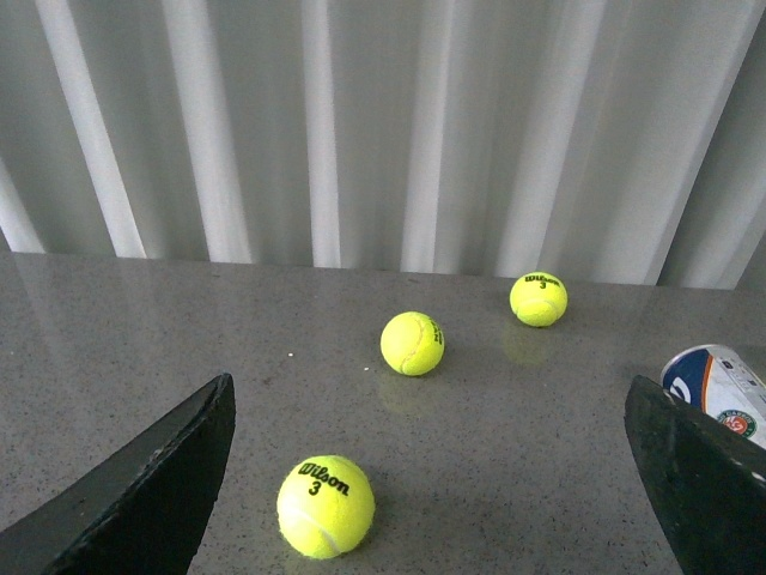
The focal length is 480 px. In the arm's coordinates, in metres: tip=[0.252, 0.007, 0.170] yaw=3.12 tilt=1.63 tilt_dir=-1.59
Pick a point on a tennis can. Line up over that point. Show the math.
Tennis can: at (709, 376)
Going straight down, the gripper lands: below the image
Gap right in the image: about 0.267 m
Gap up in the image: about 0.240 m
Image right, in the arm's axes = (cos(yaw), sin(yaw)) = (cos(3.12), sin(3.12)) = (-1.000, 0.022)
Image up, in the arm's axes = (-sin(yaw), cos(yaw)) = (-0.022, -1.000)
Move = gap right * image right + gap up * image up = 0.267 * (-1.000, 0.022) + 0.240 * (-0.022, -1.000) = (-0.272, -0.234) m
Goal = tip + move = (0.252, 0.007) + (-0.272, -0.234) = (-0.020, -0.227) m
Length of the move = sqrt((-0.272)^2 + (-0.234)^2) = 0.359 m
Lined up already (within 0.02 m)? 0.359 >= 0.02, so no
